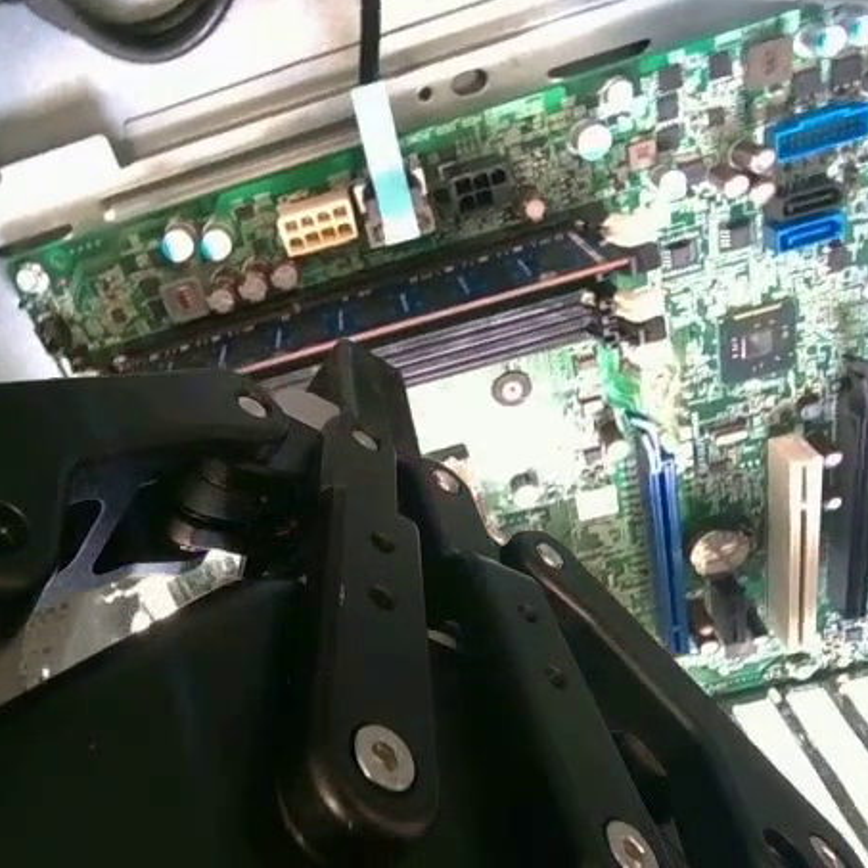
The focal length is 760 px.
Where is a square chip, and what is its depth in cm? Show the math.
Position in the image: (761, 332)
Opposite edges: (721, 341), (794, 341)
Apparent span = 794 − 721 = 73 px
Actual span ≈ 2.2 cm
Distance from the camera = focal length × actual span / apparent span = 760 × 2.2 / 73 = 22.9 cm
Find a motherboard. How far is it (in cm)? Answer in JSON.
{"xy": [646, 317], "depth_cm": 19.4}
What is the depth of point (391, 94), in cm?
19.1
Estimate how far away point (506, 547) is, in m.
0.12
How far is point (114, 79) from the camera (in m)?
0.19
